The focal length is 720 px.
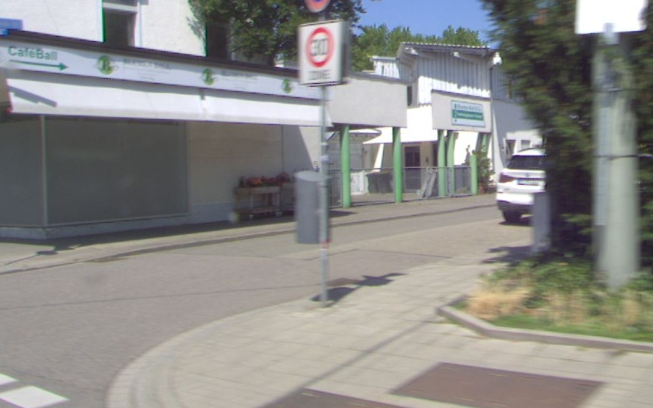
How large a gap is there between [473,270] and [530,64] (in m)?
3.20

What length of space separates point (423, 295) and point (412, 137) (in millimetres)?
28180

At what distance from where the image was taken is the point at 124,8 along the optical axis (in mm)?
22707

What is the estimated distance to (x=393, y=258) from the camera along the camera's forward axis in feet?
36.8

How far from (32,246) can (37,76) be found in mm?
3224

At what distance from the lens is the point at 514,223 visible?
1616 centimetres

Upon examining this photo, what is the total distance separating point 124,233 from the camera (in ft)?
53.5

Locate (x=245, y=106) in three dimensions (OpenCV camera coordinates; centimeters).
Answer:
(-173, -208, 1660)

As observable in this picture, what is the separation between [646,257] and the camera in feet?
20.2

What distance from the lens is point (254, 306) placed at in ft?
26.5

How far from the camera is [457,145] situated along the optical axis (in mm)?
34363

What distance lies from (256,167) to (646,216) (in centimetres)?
1459

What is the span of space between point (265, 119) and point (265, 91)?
65 cm

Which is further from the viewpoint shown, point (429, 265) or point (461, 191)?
point (461, 191)

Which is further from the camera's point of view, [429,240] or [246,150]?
[246,150]

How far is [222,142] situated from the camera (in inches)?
747

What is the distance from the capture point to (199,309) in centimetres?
801

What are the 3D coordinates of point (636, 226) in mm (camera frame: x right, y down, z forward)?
(2631, 196, 5823)

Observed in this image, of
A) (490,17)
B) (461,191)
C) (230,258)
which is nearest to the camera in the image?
(490,17)

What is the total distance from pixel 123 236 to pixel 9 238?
2.35 meters

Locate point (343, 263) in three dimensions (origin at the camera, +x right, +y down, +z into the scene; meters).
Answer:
(0.28, 0.85, 10.99)

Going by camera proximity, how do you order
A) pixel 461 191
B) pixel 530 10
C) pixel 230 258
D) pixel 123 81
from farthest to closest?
pixel 461 191, pixel 123 81, pixel 230 258, pixel 530 10

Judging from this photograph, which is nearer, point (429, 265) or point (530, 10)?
point (530, 10)
